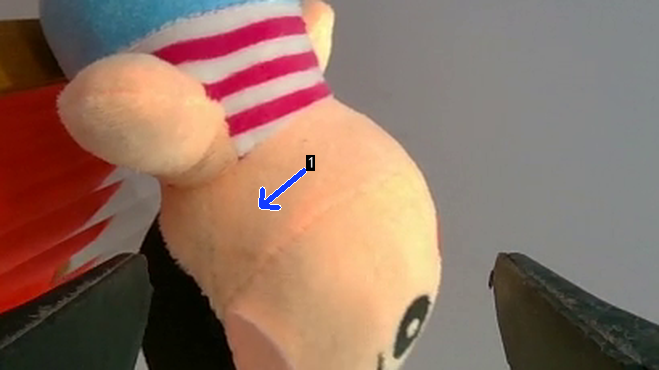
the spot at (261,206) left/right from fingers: Left 0.016m.
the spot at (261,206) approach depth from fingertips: 0.020m.
